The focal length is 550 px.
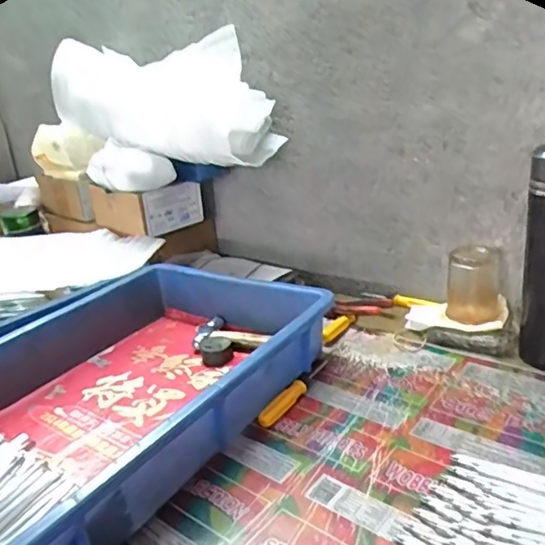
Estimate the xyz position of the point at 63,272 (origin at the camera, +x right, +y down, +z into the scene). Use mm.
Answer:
(-380, -1, 1006)

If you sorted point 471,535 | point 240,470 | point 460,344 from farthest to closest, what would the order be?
point 460,344
point 240,470
point 471,535

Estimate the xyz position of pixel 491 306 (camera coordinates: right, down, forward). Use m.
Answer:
(0.258, 0.041, 0.651)

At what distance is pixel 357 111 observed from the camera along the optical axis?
27.72 inches

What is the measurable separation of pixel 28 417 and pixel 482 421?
1.486 ft

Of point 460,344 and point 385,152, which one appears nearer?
point 460,344

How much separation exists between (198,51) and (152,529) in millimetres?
595

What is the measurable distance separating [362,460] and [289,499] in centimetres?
7.6

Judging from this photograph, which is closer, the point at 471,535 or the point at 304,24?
the point at 471,535

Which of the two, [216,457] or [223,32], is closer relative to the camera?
[216,457]

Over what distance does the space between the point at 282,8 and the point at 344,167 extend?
8.42 inches

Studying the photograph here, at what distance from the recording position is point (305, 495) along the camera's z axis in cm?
44.9

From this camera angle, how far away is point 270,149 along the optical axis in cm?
76.3

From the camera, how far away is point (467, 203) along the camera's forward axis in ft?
2.153

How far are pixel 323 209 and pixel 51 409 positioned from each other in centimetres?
44.4

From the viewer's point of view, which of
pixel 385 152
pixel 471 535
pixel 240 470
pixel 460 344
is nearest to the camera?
pixel 471 535

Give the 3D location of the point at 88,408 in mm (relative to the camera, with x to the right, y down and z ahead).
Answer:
(-197, 145, 592)

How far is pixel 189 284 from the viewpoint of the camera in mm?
746

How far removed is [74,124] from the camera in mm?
907

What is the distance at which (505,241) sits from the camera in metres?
0.642

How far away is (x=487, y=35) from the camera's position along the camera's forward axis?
0.573m

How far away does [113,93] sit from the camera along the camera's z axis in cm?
82.9

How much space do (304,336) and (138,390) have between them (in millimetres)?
195
